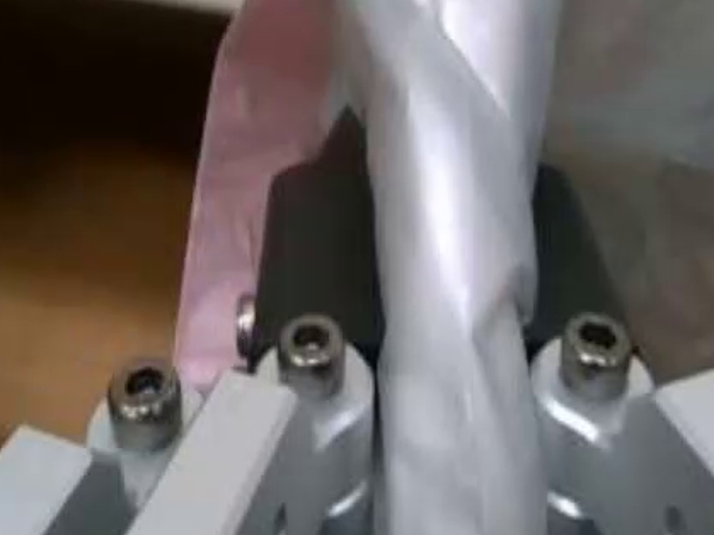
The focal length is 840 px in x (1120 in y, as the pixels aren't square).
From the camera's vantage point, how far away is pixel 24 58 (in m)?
0.623

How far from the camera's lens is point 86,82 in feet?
2.040

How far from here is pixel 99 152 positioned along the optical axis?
0.583 m

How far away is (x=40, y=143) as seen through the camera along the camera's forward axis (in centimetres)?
57.6

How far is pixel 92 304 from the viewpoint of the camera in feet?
1.654

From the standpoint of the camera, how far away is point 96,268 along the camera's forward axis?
52.1 cm

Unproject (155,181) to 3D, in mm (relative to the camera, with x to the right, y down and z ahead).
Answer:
(-140, -46, 576)

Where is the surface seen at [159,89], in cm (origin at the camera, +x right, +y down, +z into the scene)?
(-15.3, -10.4, 63.6)

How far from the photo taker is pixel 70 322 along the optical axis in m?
0.494

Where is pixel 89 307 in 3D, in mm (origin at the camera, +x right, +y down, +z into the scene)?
(-161, 17, 502)

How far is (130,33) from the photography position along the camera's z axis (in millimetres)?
663

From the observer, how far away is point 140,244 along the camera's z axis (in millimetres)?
540
